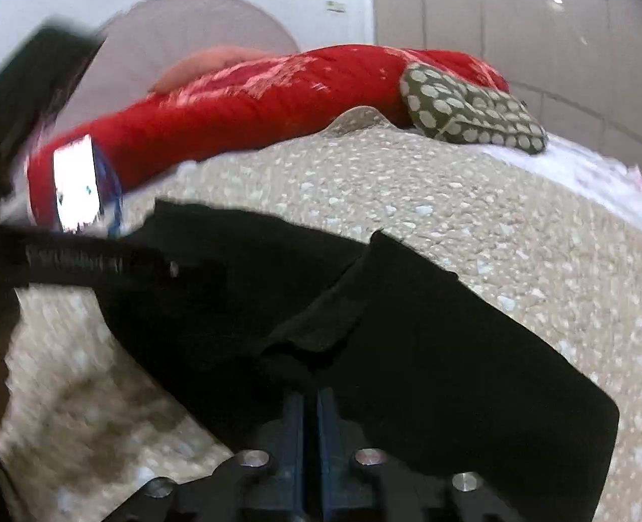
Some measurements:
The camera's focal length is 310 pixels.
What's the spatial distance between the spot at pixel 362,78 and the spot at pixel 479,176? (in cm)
Roughly 37.9 cm

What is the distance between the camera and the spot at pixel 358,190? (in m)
Roughly 0.356 m

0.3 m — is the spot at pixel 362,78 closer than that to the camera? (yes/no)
No

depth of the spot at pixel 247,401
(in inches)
Roughly 5.0 in

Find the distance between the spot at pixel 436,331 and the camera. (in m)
Roughly 0.141 m

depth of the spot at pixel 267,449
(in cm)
Roughly 7.3 cm

